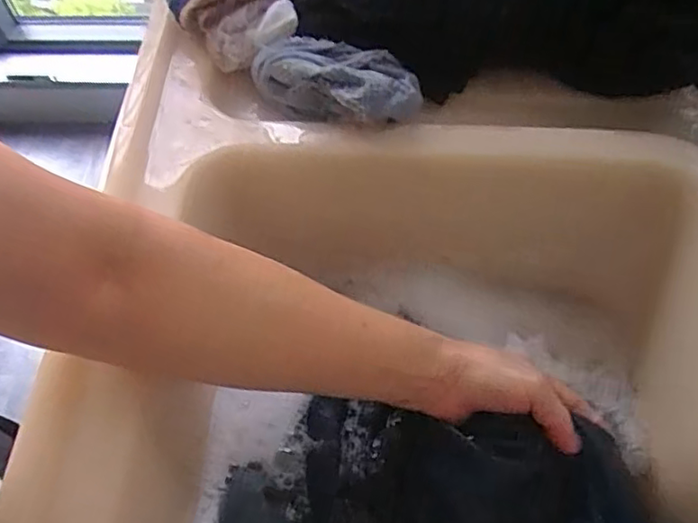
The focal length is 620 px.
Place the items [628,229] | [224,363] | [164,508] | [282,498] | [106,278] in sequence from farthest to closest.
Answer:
[628,229]
[282,498]
[164,508]
[224,363]
[106,278]

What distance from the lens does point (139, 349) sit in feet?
1.024

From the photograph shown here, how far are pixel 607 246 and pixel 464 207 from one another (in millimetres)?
113

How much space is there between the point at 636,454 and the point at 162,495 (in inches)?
12.61

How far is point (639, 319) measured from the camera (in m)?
0.489

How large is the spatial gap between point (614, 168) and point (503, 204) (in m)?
0.080

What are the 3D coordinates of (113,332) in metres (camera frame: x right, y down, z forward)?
(-0.113, 0.034, 0.297)

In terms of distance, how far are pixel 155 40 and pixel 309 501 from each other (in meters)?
0.372

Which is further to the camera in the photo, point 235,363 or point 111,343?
point 235,363

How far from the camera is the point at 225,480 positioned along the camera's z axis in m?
0.414

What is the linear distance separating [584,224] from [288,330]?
249 millimetres

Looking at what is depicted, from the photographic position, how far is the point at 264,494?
0.411 meters

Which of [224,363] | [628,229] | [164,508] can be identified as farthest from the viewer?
[628,229]

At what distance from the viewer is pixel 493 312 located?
517 millimetres

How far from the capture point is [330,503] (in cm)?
40.9

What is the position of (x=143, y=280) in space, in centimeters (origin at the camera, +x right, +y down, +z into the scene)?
(-9.9, 0.9, 29.9)

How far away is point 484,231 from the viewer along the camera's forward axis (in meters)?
0.483

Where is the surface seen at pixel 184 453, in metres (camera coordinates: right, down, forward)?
(-0.102, 0.119, 0.382)

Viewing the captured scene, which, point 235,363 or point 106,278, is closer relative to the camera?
point 106,278

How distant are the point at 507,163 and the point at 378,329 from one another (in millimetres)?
160

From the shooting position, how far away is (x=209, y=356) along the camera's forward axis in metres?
0.331

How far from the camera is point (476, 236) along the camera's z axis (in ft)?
1.599

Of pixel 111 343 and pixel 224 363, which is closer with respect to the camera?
pixel 111 343
